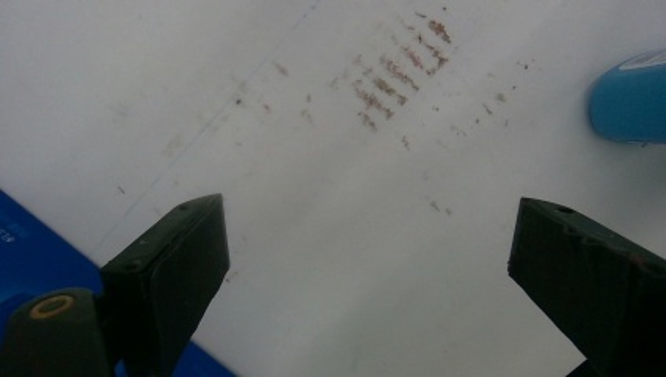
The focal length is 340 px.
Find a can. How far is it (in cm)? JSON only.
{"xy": [632, 98], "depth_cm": 17.3}
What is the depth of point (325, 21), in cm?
19.7
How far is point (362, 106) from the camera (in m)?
0.206
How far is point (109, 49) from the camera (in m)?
0.200
